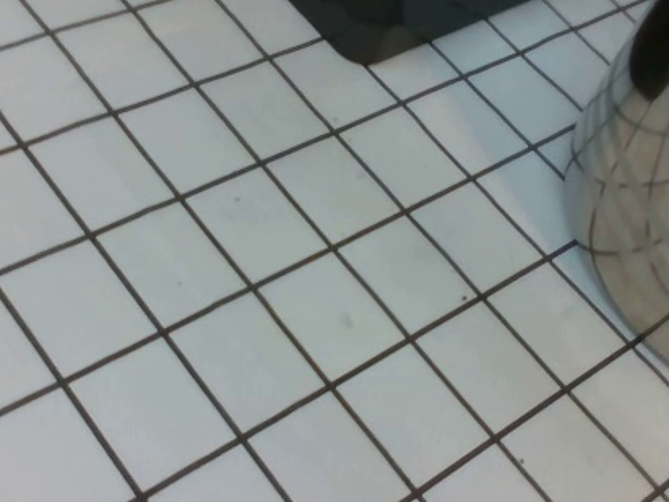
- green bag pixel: No green bag in this image
- closer to viewer the spot at (x=5, y=189) vs the spot at (x=551, y=135): The spot at (x=5, y=189)
- estimated depth of the spot at (x=312, y=322): 367 millimeters
- depth to the checked tablecloth located at (x=189, y=315): 356 millimeters
